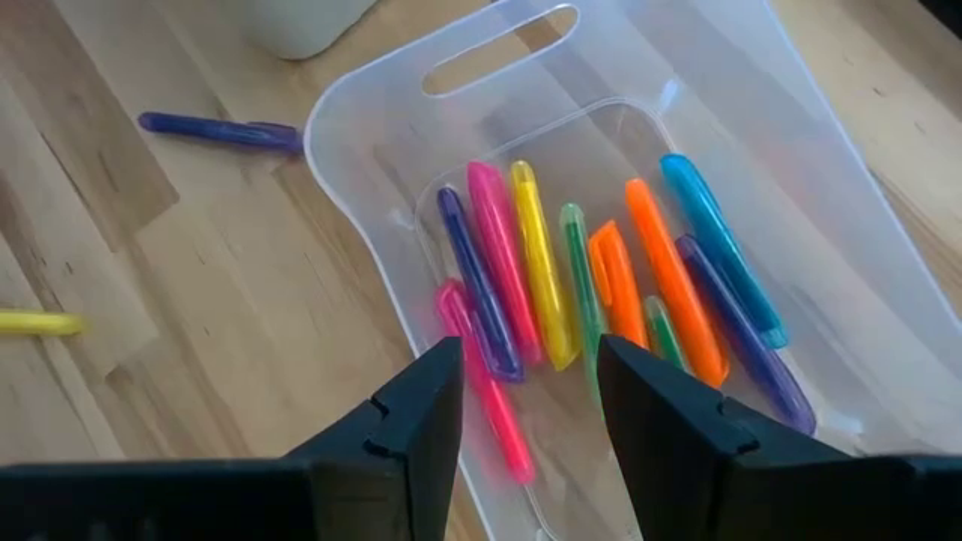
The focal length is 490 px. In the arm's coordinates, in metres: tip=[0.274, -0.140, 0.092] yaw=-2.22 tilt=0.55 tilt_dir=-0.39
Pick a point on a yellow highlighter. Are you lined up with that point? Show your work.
Yellow highlighter: pixel (559, 340)
Where the gripper would land: (551, 354)
Gap right in the image ≈ 0.004 m
Gap up in the image ≈ 0.005 m
Image right, in the arm's axes = (cos(yaw), sin(yaw)) = (cos(-2.22), sin(-2.22)) = (-0.605, -0.797)
Image up, in the arm's axes = (-sin(yaw), cos(yaw)) = (0.797, -0.605)
Move = gap right · image right + gap up · image up = 0.004 · (-0.605, -0.797) + 0.005 · (0.797, -0.605) = (0.002, -0.006) m
New position = tip + move = (0.274, -0.140) + (0.002, -0.006) = (0.276, -0.146) m
Distance to move = √(0.002² + (-0.006)²) = 0.006 m
Lined up (within 0.02 m)? 0.006 < 0.02, so yes
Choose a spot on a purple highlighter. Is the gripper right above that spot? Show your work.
Purple highlighter: pixel (505, 367)
Where the gripper would land: (551, 354)
Gap right in the image ≈ -0.019 m
Gap up in the image ≈ -0.005 m
Image right, in the arm's axes = (cos(yaw), sin(yaw)) = (cos(-2.22), sin(-2.22)) = (-0.605, -0.797)
Image up, in the arm's axes = (-sin(yaw), cos(yaw)) = (0.797, -0.605)
Move = gap right · image right + gap up · image up = -0.019 · (-0.605, -0.797) + (-0.005) · (0.797, -0.605) = (0.008, 0.018) m
New position = tip + move = (0.274, -0.140) + (0.008, 0.018) = (0.282, -0.122) m
Distance to move = √(0.008² + 0.018²) = 0.01970 m
Lined up (within 0.02 m)? 0.01970 < 0.02, so yes
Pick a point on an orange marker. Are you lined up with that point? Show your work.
Orange marker: pixel (710, 365)
Where the gripper would land: (551, 354)
Gap right in the image ≈ 0.060 m
Gap up in the image ≈ -0.005 m
Image right, in the arm's axes = (cos(yaw), sin(yaw)) = (cos(-2.22), sin(-2.22)) = (-0.605, -0.797)
Image up, in the arm's axes = (-sin(yaw), cos(yaw)) = (0.797, -0.605)
Move = gap right · image right + gap up · image up = 0.060 · (-0.605, -0.797) + (-0.005) · (0.797, -0.605) = (-0.040, -0.045) m
New position = tip + move = (0.274, -0.140) + (-0.040, -0.045) = (0.234, -0.185) m
Distance to move = √((-0.040)² + (-0.045)²) = 0.060 m
Lined up (within 0.02 m)? 0.060 ≥ 0.02, so no
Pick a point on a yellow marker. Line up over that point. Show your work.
Yellow marker: pixel (21, 322)
Where the gripper would land: (551, 354)
Gap right in the image ≈ -0.249 m
Gap up in the image ≈ 0.014 m
Image right, in the arm's axes = (cos(yaw), sin(yaw)) = (cos(-2.22), sin(-2.22)) = (-0.605, -0.797)
Image up, in the arm's axes = (-sin(yaw), cos(yaw)) = (0.797, -0.605)
Move = gap right · image right + gap up · image up = -0.249 · (-0.605, -0.797) + 0.014 · (0.797, -0.605) = (0.162, 0.190) m
New position = tip + move = (0.274, -0.140) + (0.162, 0.190) = (0.436, 0.050) m
Distance to move = √(0.162² + 0.190²) = 0.250 m
Already lined up (within 0.02 m)? 0.250 ≥ 0.02, so no
